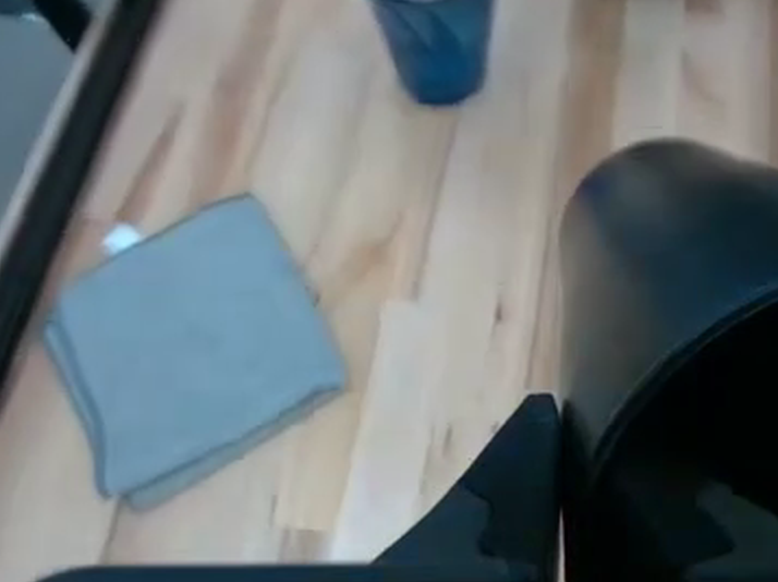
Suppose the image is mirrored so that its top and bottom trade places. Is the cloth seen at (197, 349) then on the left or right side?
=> left
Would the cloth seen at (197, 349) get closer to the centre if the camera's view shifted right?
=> no
